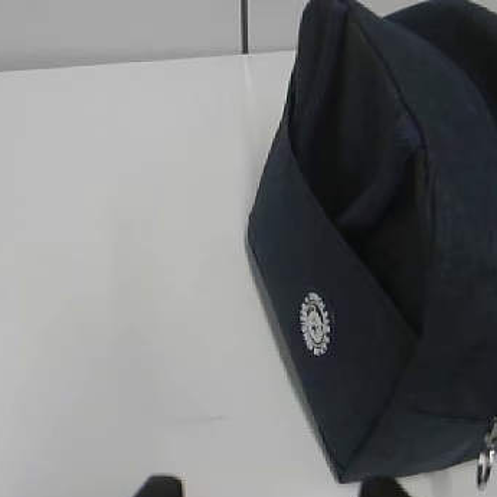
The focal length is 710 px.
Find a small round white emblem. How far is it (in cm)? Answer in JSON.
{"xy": [316, 317], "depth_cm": 38.0}
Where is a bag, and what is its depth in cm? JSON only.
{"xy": [440, 216], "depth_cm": 26.2}
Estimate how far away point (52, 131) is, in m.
0.60
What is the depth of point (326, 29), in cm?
34.7
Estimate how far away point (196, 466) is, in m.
0.39
